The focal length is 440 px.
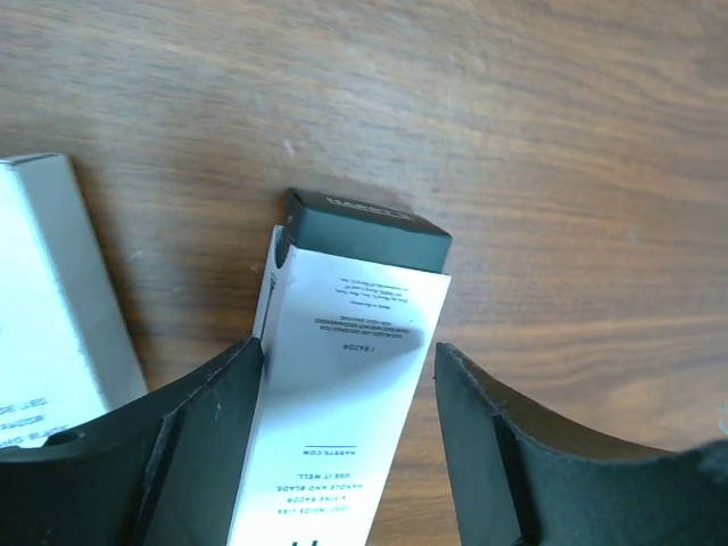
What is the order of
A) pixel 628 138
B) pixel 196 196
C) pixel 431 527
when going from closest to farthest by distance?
pixel 196 196 → pixel 628 138 → pixel 431 527

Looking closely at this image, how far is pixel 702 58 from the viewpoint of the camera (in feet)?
0.644

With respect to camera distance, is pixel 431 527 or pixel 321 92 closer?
pixel 321 92

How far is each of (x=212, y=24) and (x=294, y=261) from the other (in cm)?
8.0

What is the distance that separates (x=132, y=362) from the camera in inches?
6.29

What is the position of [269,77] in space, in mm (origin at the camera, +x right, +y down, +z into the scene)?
(-35, -67, 149)

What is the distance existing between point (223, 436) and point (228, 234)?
0.077 meters

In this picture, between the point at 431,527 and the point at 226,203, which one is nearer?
the point at 226,203

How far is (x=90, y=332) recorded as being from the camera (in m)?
0.130

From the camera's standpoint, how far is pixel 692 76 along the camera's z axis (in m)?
0.198

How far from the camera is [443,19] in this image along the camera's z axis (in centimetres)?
15.9

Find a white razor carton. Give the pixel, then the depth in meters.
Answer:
(342,411), 0.155 meters

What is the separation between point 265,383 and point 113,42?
11.6cm

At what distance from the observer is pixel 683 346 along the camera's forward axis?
254mm

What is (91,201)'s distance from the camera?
5.70 inches

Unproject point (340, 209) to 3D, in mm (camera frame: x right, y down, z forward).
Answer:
(-10, -21, 143)

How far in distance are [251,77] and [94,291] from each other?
0.086m

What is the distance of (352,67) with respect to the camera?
155 millimetres
